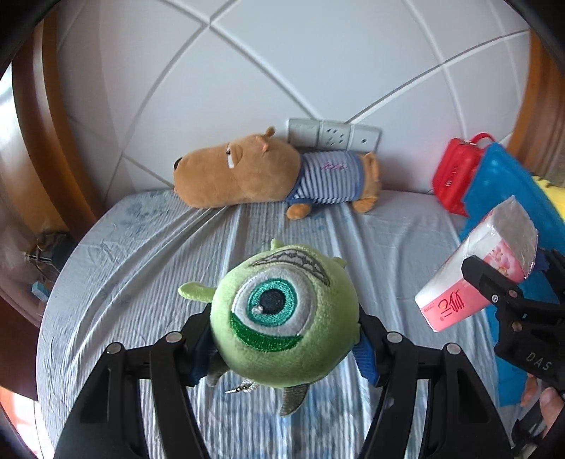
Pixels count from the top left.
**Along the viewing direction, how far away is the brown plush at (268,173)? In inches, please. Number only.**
16

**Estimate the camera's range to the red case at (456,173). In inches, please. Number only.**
18

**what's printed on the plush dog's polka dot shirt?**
its shirt is striped, not polka dot

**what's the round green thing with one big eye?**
it's a one-eyed plush toy with a toothy-looking green mouth area and a small metal clip hanging below it.

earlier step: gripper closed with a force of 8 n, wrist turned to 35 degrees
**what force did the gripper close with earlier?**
8 n

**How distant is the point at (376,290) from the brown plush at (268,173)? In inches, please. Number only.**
12

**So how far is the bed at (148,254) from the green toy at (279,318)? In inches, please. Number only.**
17

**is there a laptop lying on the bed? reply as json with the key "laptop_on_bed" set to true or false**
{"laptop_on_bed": false}

